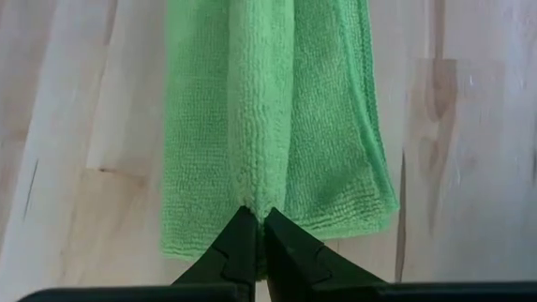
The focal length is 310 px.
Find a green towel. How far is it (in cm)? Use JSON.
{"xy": [273, 144], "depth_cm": 11.3}
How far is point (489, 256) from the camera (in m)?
0.139
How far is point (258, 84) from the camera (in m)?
0.117
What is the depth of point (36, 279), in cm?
17.9
